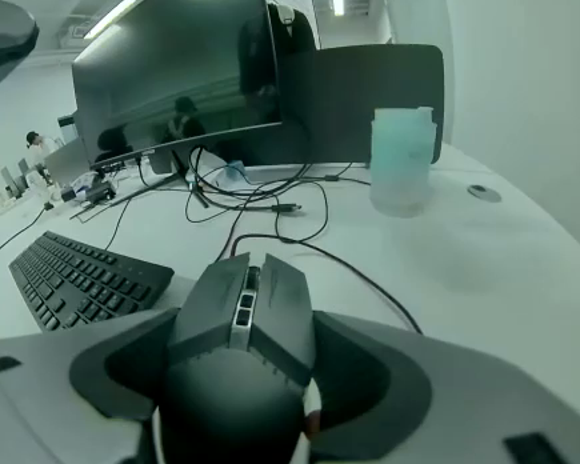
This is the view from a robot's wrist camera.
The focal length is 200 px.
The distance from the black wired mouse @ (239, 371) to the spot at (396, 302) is 15 cm.
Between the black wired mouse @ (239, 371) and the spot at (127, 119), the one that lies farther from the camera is the spot at (127, 119).
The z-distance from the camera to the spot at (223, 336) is 7 cm.
